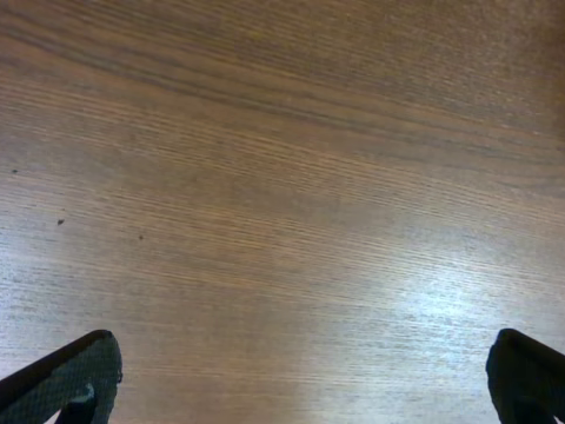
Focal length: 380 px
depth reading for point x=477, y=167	9 inches
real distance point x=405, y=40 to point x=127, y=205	7 inches
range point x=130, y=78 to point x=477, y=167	8 inches
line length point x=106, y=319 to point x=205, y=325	2 inches
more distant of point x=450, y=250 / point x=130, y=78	Point x=450, y=250
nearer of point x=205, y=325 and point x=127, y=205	Point x=127, y=205
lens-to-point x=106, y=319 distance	9 inches
